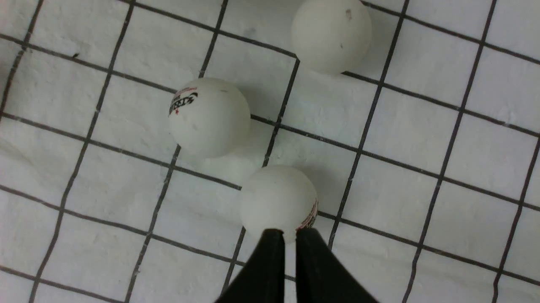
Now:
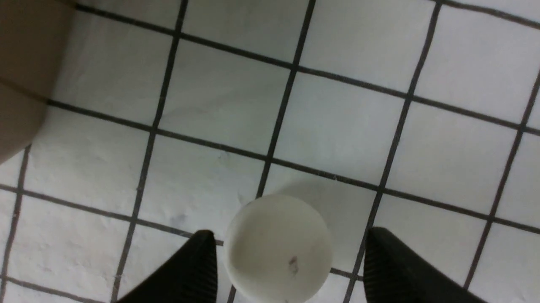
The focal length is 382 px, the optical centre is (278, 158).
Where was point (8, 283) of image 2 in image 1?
[113, 75]
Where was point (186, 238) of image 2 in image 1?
[256, 45]
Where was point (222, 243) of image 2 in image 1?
[282, 50]
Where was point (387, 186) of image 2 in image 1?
[406, 13]
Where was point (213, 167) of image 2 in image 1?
out of view
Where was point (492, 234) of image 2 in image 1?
[483, 54]
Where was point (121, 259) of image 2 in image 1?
[204, 60]
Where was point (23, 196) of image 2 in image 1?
[134, 7]
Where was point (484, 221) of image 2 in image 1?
[477, 44]
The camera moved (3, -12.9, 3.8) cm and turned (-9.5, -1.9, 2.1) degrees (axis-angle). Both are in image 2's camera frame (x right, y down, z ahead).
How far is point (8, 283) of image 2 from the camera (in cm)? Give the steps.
In image 1: (113, 75)
Lens distortion: small
Corrected for the turn = (113, 75) rotated by (9.5, 1.9, -2.1) degrees = (116, 14)
Parallax in y = 14 - 283 = -269 px
Pixels from centre = 14 - 158 = -144 px
Depth = (focal length * move down - pixels from centre * move ahead) / parallax = (382 * (-12.9) - (-144) * 3.8) / (-269) = (-4927.8 - (-547.2)) / (-269) = -4380.6 / (-269) = 16.3 cm
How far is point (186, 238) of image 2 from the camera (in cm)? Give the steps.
In image 1: (256, 45)
Lens distortion: small
Corrected for the turn = (256, 45) rotated by (9.5, 1.9, -2.1) degrees = (262, -27)
Parallax in y = -27 - 238 = -265 px
Pixels from centre = -27 - 158 = -185 px
Depth = (focal length * move down - pixels from centre * move ahead) / parallax = (382 * (-12.9) - (-185) * 3.8) / (-265) = (-4927.8 - (-703)) / (-265) = -4224.8 / (-265) = 15.9 cm
